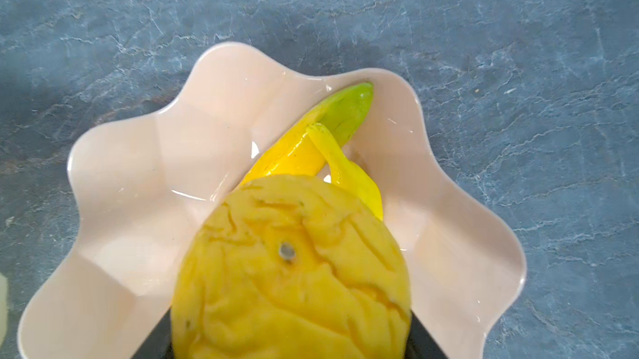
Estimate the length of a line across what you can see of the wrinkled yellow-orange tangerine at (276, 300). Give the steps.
Actual size ≈ 5.8 cm
Opposite edges: (173, 300), (410, 300)
Size in the image = 410 - 173 = 237 px
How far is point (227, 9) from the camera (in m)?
0.261
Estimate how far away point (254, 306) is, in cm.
6.8
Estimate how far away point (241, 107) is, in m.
0.203
